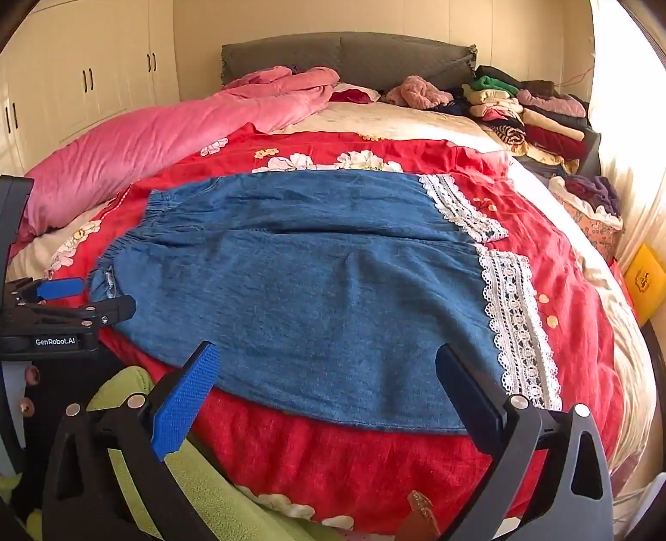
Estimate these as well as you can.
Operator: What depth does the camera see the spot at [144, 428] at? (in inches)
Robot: It's about 2.0 in away.
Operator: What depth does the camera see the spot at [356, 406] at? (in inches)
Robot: It's about 6.6 in away.
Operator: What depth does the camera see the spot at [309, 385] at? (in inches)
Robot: It's about 7.0 in away.
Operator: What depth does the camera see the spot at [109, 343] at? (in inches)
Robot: It's about 7.6 in away.
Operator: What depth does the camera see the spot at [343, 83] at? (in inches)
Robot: It's about 62.4 in away.
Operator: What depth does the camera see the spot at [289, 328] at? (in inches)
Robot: It's about 8.4 in away.
